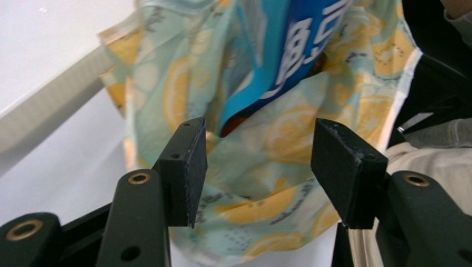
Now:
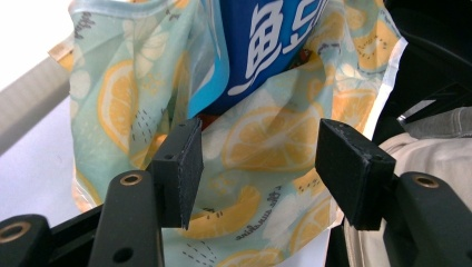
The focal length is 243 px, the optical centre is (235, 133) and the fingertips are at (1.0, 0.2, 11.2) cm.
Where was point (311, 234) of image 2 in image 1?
[329, 222]
